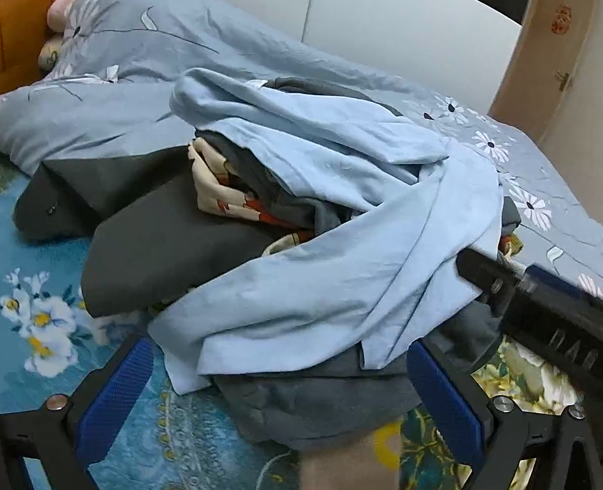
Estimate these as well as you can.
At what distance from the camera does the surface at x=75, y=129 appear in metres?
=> 0.423 m
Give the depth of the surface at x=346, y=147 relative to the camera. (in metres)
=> 0.257 m
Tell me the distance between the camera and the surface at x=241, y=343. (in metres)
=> 0.218 m
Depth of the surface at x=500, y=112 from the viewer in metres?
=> 2.378 m
